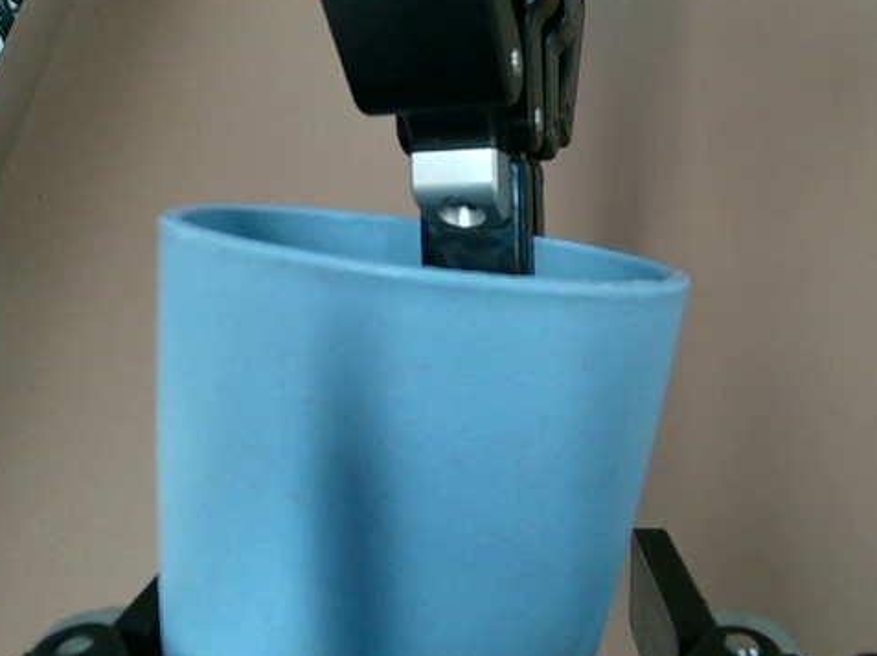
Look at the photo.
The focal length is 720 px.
Input: Fingertips to the cup seen at (x=412, y=471), what's the distance, in millimeters?
Output: 73 millimeters
